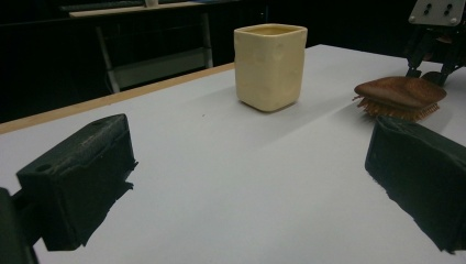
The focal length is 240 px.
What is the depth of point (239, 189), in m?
0.224
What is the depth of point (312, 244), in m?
0.174
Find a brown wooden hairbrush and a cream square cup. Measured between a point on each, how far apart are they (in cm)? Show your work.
Brown wooden hairbrush: at (401, 97), depth ≈ 28.6 cm
Cream square cup: at (269, 43), depth ≈ 29.3 cm
Offset in the image plane ≈ 17.2 cm
Depth offset = 29.3 − 28.6 = 0.7 cm
Distance = √(offset in the image plane² + depth offset²) = √(17.2² + 0.7²) = 17.2 cm
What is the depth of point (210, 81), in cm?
48.1
